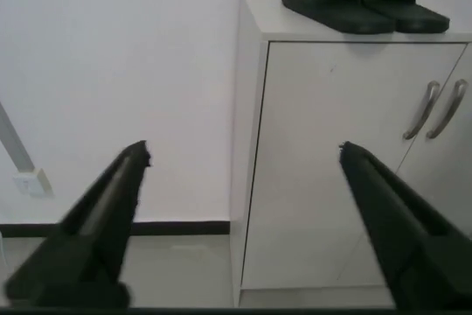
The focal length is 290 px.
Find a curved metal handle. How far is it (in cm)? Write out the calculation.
Position in the image: (461, 84)
Edge pixels: (432, 138), (465, 80)
Size in pixels = √((465 − 432)² + (138 − 80)²) = 67 px
Actual size ≈ 7.8 cm
Distance = focal length × actual size ÷ size in pixels = 290 × 7.8 ÷ 67 = 33.8 cm
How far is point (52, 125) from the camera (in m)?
0.604
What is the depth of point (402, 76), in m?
0.323
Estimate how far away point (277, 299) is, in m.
0.742
